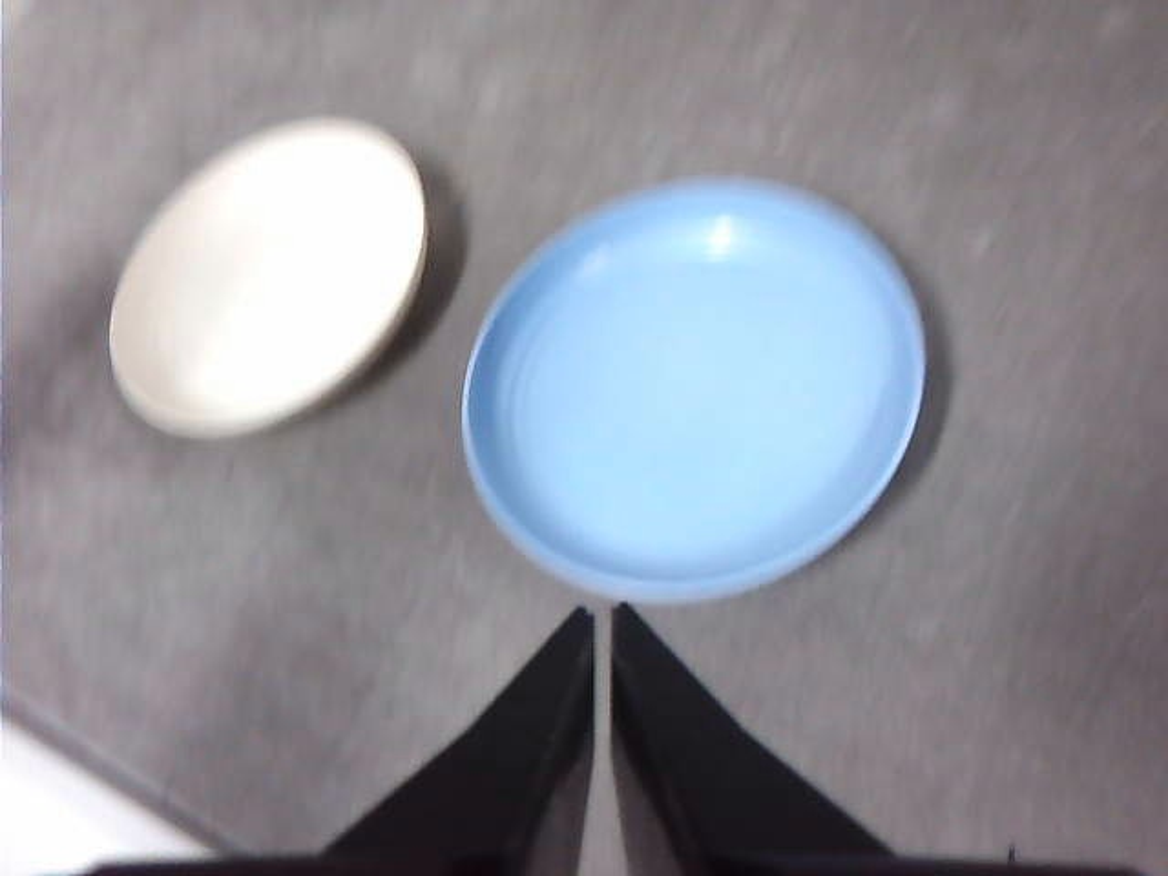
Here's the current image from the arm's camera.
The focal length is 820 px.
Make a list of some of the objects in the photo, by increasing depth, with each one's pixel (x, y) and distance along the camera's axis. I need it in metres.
- blue plate: [696, 389], 0.372 m
- white bowl: [287, 263], 0.478 m

